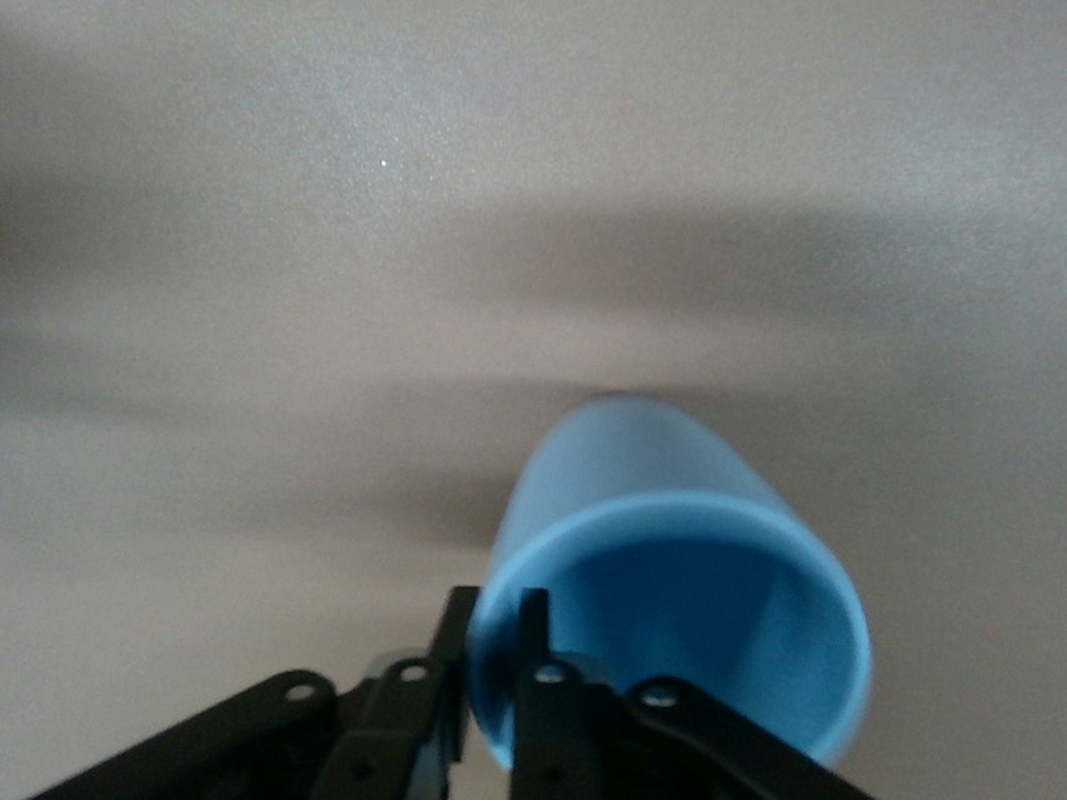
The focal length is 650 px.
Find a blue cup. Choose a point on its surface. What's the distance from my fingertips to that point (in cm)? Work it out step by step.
Where the fingertips would meet: at (498, 651), depth ~ 16.4 cm
Blue cup: at (679, 570), depth ~ 20.9 cm
Forward = object depth - fingertip depth = 20.9 - 16.4 = 4.5 cm
Right of the fingertips ~ 5.6 cm
Down from the fingertips ~ -0.9 cm
Straight-line distance = sqrt(forward**2 + right**2 + down**2) = sqrt(4.5**2 + 5.6**2 + (-0.9)**2) = 7.2 cm
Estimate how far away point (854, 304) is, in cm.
20.6
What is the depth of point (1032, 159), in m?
0.192
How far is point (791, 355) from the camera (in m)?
0.212
